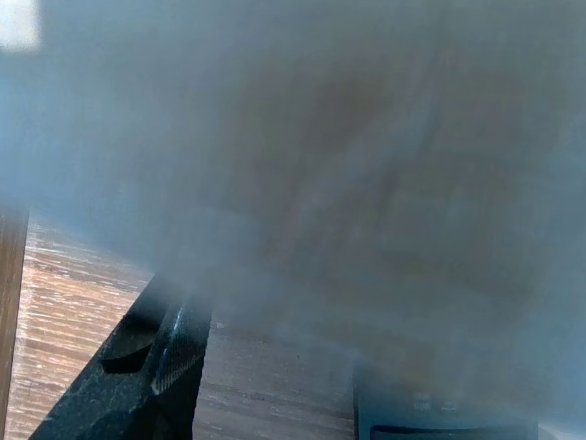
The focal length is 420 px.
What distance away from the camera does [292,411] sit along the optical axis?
13.7 centimetres

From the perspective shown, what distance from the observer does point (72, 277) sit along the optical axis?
141mm

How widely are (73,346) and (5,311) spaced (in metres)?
0.025

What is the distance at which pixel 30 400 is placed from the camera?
0.482 feet

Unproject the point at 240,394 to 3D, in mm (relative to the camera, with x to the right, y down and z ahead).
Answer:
(-17, 58, 138)

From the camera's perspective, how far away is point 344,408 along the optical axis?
0.136 metres

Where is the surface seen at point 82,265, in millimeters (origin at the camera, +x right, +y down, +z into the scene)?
(-70, 15, 141)

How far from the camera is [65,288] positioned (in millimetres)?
142

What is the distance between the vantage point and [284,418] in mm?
137

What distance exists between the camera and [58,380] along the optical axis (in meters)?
0.146

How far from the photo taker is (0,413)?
0.480 feet

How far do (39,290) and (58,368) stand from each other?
2.8 centimetres

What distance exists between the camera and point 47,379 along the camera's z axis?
0.146 metres

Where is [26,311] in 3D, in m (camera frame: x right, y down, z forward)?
(-0.091, 0.031, 0.144)
